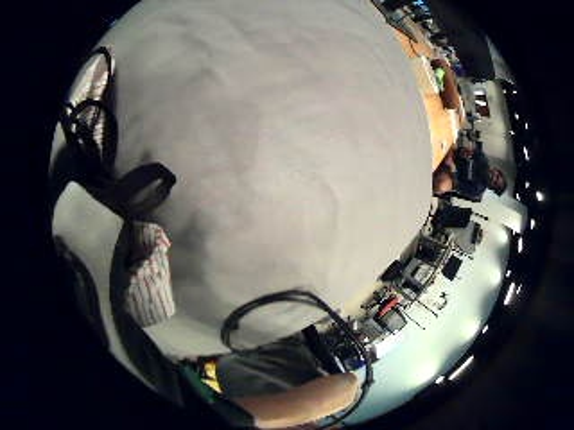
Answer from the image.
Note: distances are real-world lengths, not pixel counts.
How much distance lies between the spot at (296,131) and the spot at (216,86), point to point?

About 0.102 m apart.

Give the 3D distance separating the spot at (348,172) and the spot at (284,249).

My estimate is 0.131 m.

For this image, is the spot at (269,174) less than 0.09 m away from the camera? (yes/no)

no

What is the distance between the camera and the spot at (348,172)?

Estimated at 0.179 m.

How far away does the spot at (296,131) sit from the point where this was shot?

Approximately 0.146 m.

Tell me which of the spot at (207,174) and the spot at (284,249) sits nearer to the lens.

That's the spot at (207,174).

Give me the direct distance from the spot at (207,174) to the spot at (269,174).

That's roughly 0.063 m.

